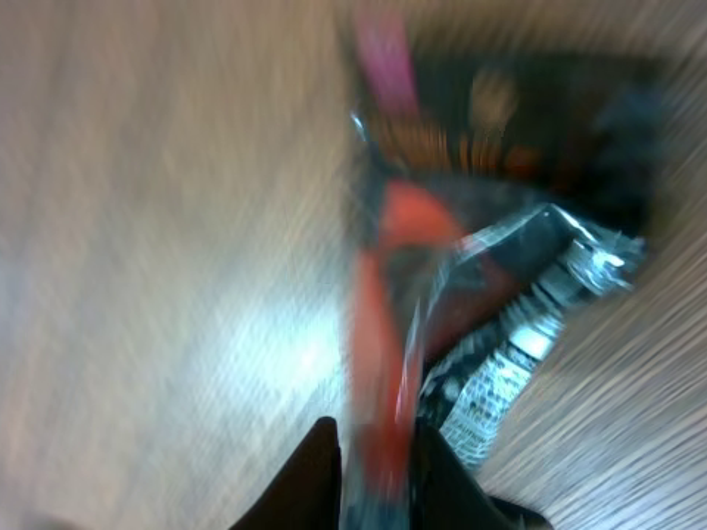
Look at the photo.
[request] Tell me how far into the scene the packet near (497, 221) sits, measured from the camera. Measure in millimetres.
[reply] 130 millimetres
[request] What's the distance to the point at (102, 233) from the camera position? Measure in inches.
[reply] 8.3 inches
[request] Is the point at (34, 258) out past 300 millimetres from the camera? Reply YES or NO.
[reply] NO
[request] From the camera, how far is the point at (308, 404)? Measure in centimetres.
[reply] 18.5 centimetres
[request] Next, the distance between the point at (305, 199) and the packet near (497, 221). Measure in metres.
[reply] 0.064 metres
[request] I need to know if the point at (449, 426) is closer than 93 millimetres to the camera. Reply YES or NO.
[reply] NO
